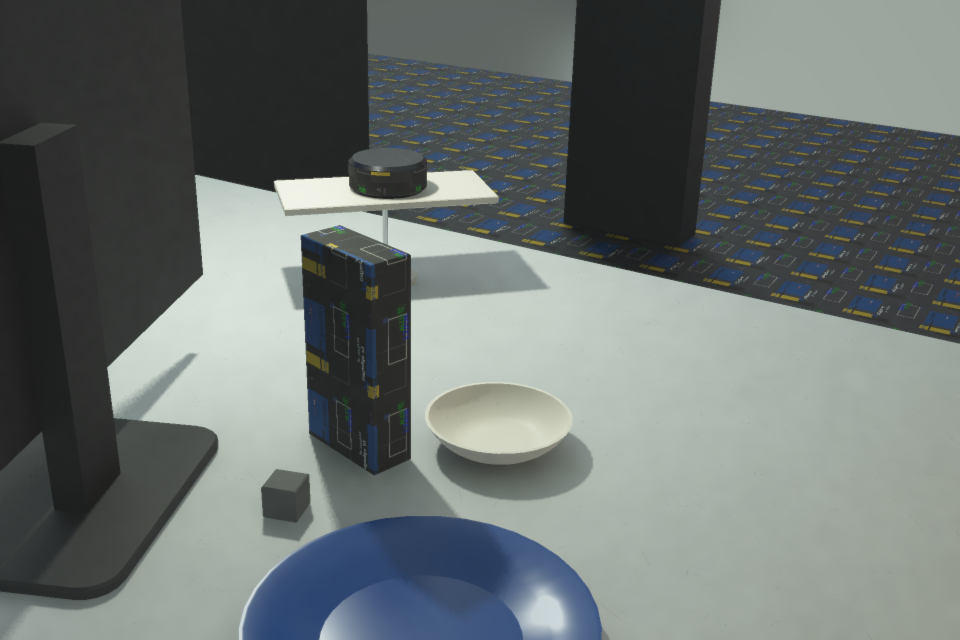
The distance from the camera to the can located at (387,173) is 44.8 inches.
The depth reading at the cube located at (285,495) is 30.8 inches.
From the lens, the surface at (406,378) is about 33.2 inches away.
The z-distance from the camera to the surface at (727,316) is 45.7 inches.
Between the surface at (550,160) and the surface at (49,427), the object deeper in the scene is the surface at (550,160).
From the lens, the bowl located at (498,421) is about 36.6 inches away.
